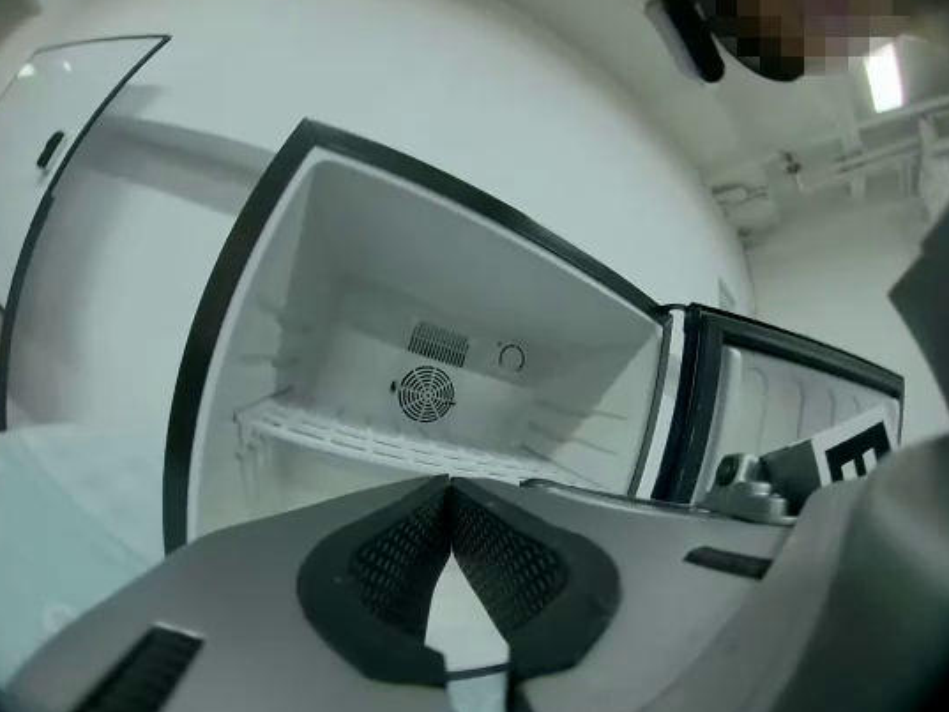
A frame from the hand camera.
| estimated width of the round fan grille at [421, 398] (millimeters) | 76 |
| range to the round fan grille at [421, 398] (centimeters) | 36.0 |
